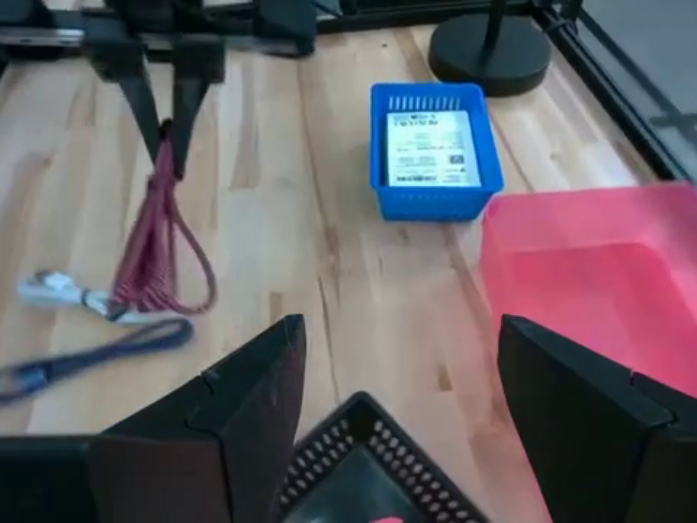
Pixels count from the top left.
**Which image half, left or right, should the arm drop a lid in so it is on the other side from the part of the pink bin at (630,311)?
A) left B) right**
A

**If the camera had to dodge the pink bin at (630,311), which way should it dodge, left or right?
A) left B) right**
A

